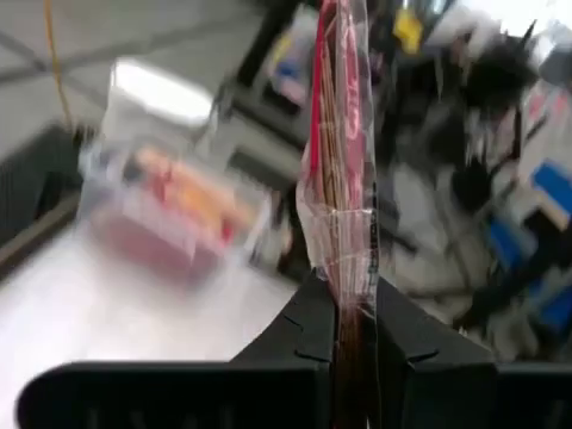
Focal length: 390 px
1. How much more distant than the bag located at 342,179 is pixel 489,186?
Approx. 368.1 cm
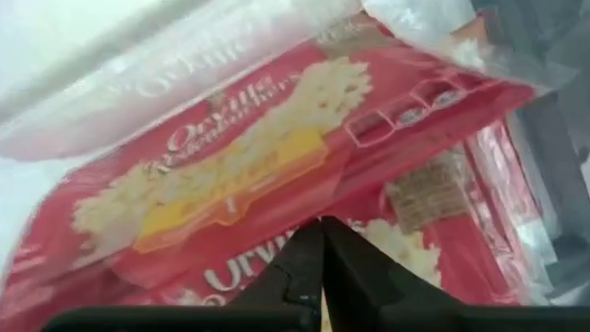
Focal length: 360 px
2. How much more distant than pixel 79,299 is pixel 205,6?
Approx. 6.2 cm
